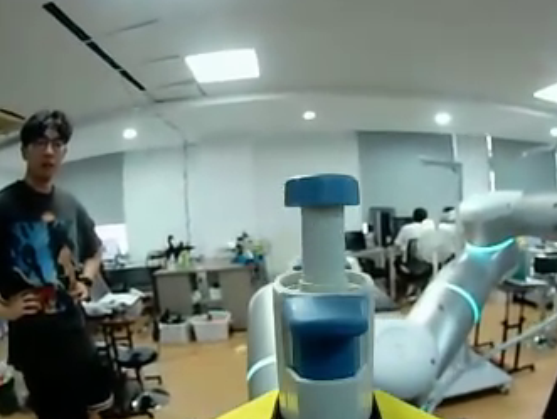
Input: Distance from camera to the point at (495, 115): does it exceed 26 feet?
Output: no
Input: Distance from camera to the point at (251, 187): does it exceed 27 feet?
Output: no
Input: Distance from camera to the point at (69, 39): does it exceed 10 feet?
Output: no
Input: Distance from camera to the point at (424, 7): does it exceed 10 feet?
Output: no
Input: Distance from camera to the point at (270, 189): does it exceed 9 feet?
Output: yes
